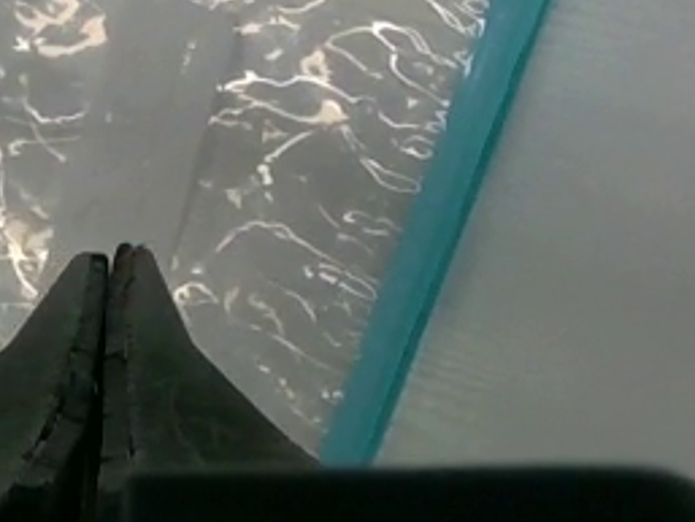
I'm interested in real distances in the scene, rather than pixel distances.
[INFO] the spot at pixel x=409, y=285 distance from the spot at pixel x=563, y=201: 0.041 m.
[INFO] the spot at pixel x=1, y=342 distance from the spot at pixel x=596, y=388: 0.158 m.
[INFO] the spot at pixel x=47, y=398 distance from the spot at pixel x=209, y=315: 0.190 m.
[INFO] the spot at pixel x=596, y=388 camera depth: 0.259 m.
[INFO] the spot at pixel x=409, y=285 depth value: 0.266 m.
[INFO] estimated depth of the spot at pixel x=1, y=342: 0.299 m.
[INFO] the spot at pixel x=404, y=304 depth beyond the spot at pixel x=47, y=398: 0.176 m.
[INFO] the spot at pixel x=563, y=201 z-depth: 0.254 m.
